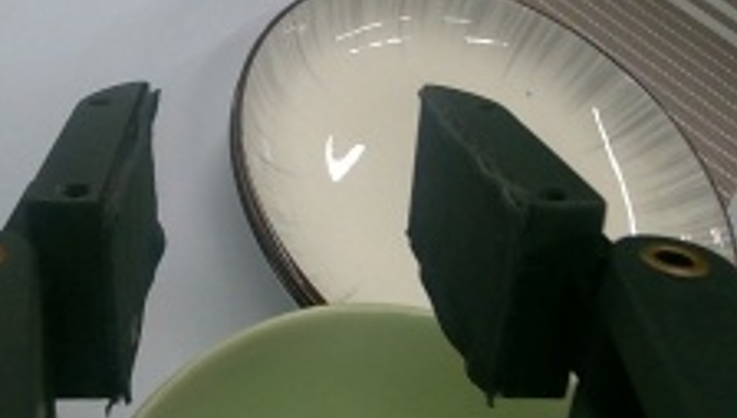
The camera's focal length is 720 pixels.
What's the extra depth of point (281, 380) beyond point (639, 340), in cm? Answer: The additional distance from the camera to point (281, 380), beyond point (639, 340), is 7.4 centimetres.
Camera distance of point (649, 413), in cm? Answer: The range from the camera to point (649, 413) is 6.7 centimetres.
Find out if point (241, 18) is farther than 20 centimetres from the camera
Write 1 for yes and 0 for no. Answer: 1
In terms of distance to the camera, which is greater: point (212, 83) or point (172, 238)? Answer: Of point (212, 83) and point (172, 238), the one sitting further away is point (212, 83).
